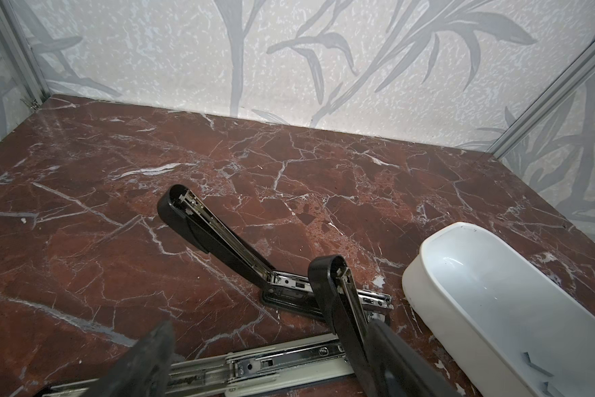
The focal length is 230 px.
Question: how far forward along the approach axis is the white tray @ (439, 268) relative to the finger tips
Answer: The forward distance from the fingertips along the approach axis to the white tray @ (439, 268) is 20.7 cm.

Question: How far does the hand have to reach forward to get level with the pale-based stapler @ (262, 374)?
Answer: Measured along the approach axis, the fingertips are short of the pale-based stapler @ (262, 374) by 5.5 cm.

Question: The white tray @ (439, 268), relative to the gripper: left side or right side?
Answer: The side of the gripper that the white tray @ (439, 268) is on is the right.

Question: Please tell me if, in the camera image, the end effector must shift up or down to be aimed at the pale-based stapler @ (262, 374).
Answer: In the camera picture, the vertical way to aim at the pale-based stapler @ (262, 374) is down.

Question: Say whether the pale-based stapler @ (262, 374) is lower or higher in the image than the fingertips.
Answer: In the image, the pale-based stapler @ (262, 374) appears lower than the fingertips.

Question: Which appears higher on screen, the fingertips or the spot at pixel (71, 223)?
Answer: In the frame, the spot at pixel (71, 223) appears higher than the fingertips.

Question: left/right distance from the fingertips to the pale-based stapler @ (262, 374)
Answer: The horizontal offset in the image from the tool tip to the pale-based stapler @ (262, 374) is 0.5 cm to the left.

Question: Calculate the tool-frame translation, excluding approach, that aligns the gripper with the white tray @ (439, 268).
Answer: The sideways and vertical offset from the gripper's axis to the white tray @ (439, 268) is 26.4 cm to the right and 15.3 cm down.

